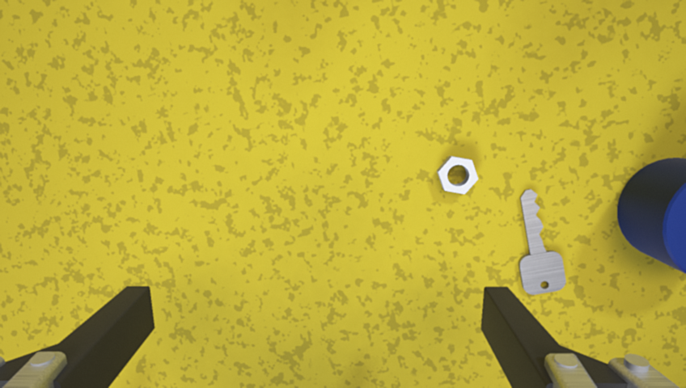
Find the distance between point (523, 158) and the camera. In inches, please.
8.4 inches
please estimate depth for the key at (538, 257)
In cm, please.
21.7 centimeters
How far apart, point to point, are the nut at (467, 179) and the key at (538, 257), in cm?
5.2 centimeters
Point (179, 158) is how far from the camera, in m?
0.231 meters
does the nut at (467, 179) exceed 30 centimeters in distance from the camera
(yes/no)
No
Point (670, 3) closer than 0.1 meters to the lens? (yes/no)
No
